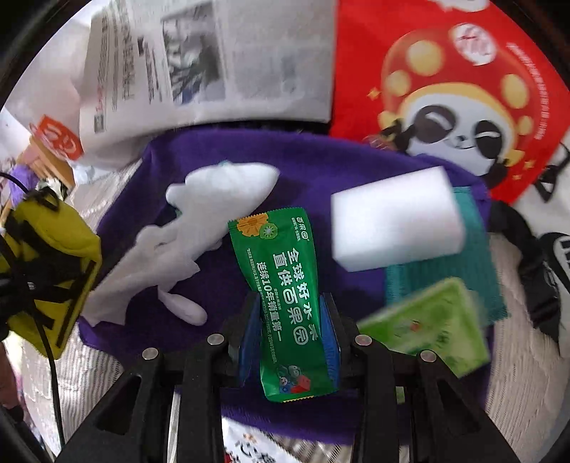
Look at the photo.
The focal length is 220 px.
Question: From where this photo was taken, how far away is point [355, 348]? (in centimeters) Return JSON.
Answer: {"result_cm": 7}

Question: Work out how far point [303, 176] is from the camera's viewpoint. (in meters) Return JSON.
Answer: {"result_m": 0.19}

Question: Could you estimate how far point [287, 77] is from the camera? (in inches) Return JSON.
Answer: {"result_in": 6}

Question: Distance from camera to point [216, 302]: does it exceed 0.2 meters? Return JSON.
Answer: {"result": false}

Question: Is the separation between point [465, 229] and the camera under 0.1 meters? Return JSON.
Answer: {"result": false}

